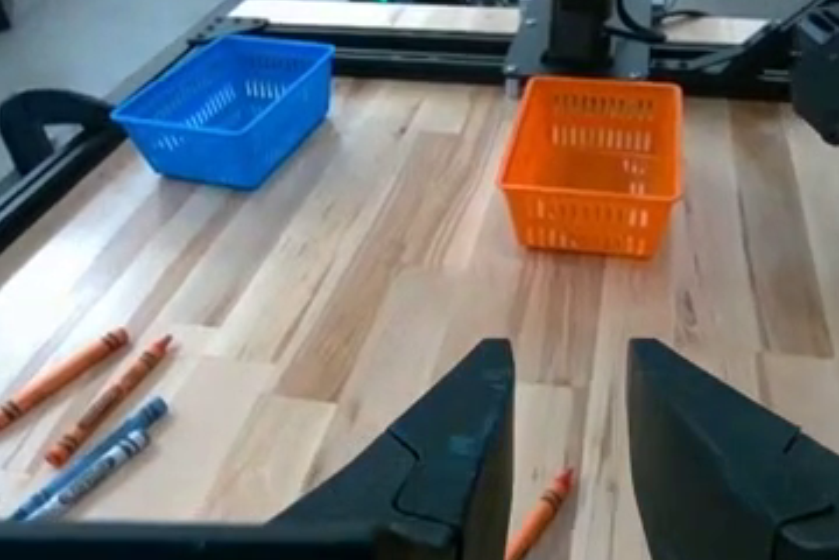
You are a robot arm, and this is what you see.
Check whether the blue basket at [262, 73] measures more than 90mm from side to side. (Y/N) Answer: Y.
